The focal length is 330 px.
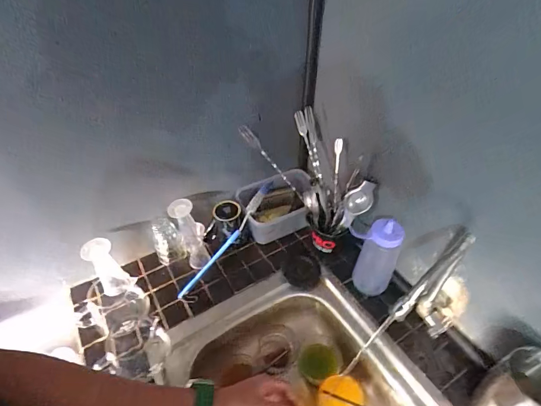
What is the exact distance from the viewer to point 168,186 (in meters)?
0.687

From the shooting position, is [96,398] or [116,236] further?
[116,236]

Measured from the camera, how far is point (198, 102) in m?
0.466

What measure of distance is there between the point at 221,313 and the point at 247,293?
2.87 inches

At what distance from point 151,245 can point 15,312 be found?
0.945 feet

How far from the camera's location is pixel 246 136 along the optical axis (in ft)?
2.114

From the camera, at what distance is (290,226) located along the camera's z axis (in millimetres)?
768

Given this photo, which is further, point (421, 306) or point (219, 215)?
point (219, 215)

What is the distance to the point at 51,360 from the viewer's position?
37.5cm

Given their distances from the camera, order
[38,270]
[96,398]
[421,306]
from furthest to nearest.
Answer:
[38,270] > [421,306] > [96,398]

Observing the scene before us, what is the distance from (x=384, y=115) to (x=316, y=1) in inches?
11.78

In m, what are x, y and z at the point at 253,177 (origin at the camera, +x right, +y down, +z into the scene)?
(-0.039, -0.058, 0.755)

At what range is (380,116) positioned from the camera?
78.4 cm

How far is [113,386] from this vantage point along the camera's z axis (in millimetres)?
393

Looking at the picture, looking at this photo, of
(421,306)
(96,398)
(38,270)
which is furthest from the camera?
(38,270)

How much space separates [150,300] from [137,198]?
0.221m

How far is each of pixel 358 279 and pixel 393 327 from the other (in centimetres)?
11.3

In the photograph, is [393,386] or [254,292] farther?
[254,292]

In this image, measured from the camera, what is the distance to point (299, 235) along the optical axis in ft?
2.711

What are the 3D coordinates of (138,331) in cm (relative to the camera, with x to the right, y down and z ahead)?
(-25.8, 25.0, 63.8)

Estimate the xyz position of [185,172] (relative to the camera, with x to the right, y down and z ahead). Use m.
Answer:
(-0.177, -0.063, 0.678)

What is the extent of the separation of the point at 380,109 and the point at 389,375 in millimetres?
564

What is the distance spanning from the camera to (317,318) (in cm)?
72.4
